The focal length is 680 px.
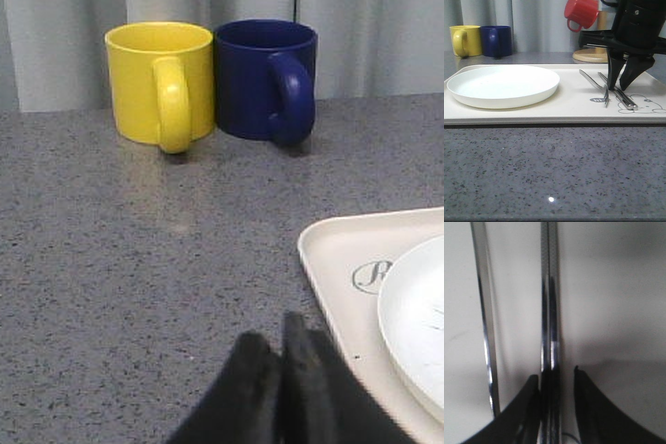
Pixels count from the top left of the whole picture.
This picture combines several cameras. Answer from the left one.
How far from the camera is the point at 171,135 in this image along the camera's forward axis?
1.742 ft

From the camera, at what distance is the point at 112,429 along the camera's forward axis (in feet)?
1.04

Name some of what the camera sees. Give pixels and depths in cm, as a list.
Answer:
- grey desk (43, 267): 42.9 cm

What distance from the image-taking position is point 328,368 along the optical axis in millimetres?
100

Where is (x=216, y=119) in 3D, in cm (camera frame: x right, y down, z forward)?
(-0.5, -9.1, 60.5)

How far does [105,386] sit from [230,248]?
5.35 inches

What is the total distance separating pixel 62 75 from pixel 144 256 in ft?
0.87

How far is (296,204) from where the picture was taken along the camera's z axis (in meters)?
0.49

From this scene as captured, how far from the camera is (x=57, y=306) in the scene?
0.40m

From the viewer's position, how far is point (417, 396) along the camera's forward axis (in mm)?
318

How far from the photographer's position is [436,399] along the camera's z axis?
0.996 ft

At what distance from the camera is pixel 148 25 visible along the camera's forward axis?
0.61 meters

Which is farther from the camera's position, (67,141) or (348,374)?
(67,141)

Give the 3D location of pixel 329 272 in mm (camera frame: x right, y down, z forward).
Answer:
(66, 32, 414)

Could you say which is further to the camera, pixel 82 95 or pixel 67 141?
pixel 82 95

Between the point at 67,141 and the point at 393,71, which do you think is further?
the point at 393,71

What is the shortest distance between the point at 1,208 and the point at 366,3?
0.37 m

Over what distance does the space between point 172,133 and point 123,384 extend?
24.0 cm
